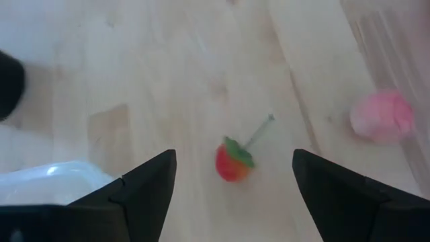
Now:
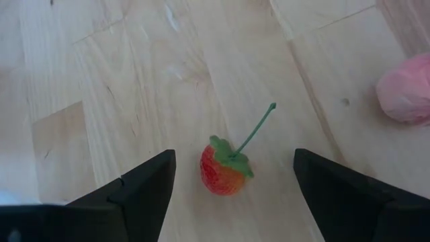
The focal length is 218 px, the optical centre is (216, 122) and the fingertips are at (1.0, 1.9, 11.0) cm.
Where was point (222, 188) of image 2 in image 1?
[230, 176]
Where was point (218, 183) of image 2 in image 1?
[227, 172]
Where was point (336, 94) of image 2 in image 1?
[322, 113]
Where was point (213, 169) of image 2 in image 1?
[225, 161]
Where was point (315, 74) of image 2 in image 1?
[308, 97]
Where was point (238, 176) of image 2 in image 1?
[243, 167]
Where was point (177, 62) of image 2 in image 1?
[204, 78]
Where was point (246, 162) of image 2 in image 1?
[250, 157]
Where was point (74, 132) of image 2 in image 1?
[119, 125]
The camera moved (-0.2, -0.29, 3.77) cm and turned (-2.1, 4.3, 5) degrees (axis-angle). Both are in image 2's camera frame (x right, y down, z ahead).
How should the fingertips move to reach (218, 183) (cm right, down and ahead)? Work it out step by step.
Match in image 1: (227, 172)
Lens distortion: small
With the camera's turn undone = (227, 172) rotated by (2.1, -4.3, -5) degrees = (215, 163)
Parallax in y = 163 − 183 = -20 px
Pixels from centre = 163 − 122 = 41 px
Depth = (focal length × move down − pixels from centre × move ahead) / parallax = (218 × (-0.29) − 41 × 3.77) / (-20) = (-63.22 − 154.57) / (-20) = -217.79 / (-20) = 10.9 cm
Right of the camera = (x − centre x) × depth / focal length = (218 − 216) × 10.9 / 218 = 0.1 cm
Down from the camera = (y − centre y) × depth / focal length = (183 − 122) × 10.9 / 218 = 3.0 cm
Offset = (right, down, depth) − fingertips = (0.1, 3.0, 10.9) − (1.0, 1.9, 11.0) = (-0.9, 1.1, -0.1) cm
Would the fingertips close on that exact spot? maybe
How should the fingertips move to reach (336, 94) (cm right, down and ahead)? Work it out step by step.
Match in image 1: (322, 113)
Lens distortion: small
With the camera's turn undone = (322, 113) rotated by (2.1, -4.3, -5) degrees = (301, 97)
Parallax in x = 301 − 336 = -35 px
Pixels from centre = 301 − 216 = 85 px
Depth = (focal length × move right − pixels from centre × move ahead) / parallax = (218 × (-0.2) − 85 × 3.77) / (-35) = (-43.6 − 320.45) / (-35) = -364.05 / (-35) = 10.4 cm
Right of the camera = (x − centre x) × depth / focal length = (336 − 216) × 10.4 / 218 = 5.7 cm
Down from the camera = (y − centre y) × depth / focal length = (94 − 122) × 10.4 / 218 = -1.3 cm
Offset = (right, down, depth) − fingertips = (5.7, -1.3, 10.4) − (1.0, 1.9, 11.0) = (4.7, -3.2, -0.6) cm
Would the fingertips close on that exact spot? no
